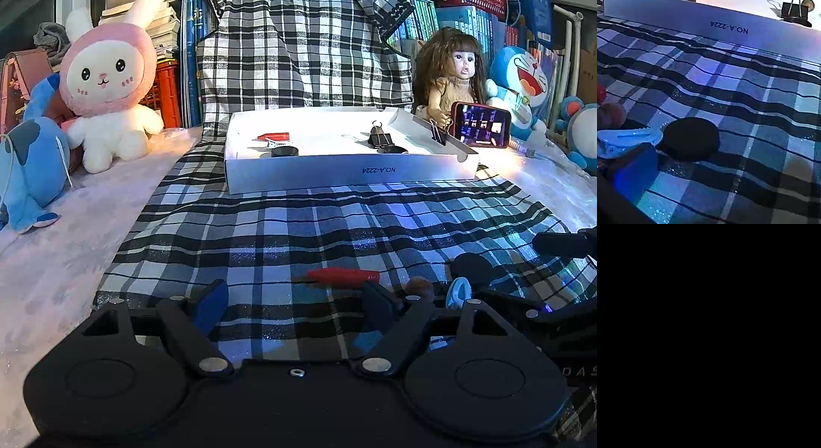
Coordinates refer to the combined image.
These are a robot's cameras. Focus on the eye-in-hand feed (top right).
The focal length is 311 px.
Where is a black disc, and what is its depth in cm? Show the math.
Position in the image: (689, 139)
Edges: (661, 139), (719, 139)
Apparent size = 719 - 661 = 58 px
True size ≈ 3.3 cm
Depth = focal length * true size / apparent size = 311 * 3.3 / 58 = 17.7 cm
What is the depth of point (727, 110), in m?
0.211
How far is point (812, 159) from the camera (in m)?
0.182
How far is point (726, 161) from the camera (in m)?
0.170
